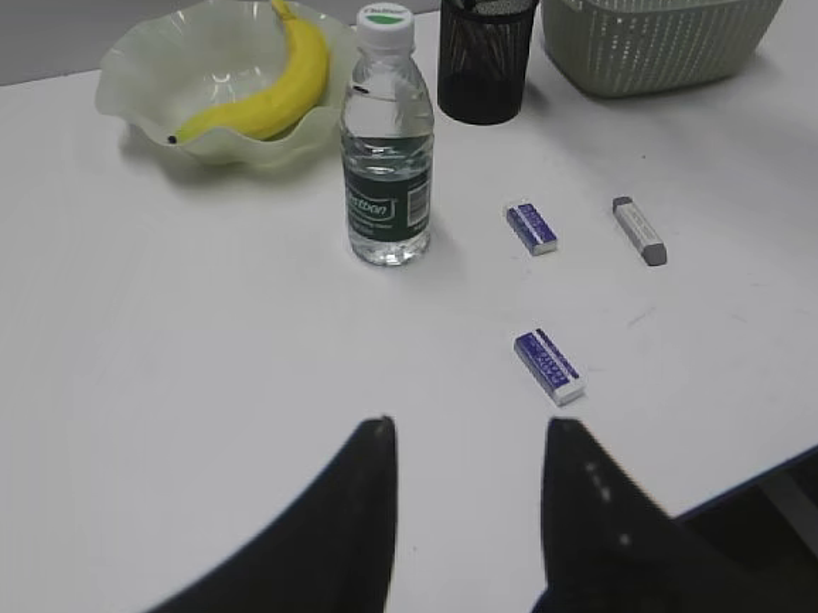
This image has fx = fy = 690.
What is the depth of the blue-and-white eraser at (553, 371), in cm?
43.1
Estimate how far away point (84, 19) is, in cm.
60.8
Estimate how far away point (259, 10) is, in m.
0.618
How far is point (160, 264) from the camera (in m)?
0.477
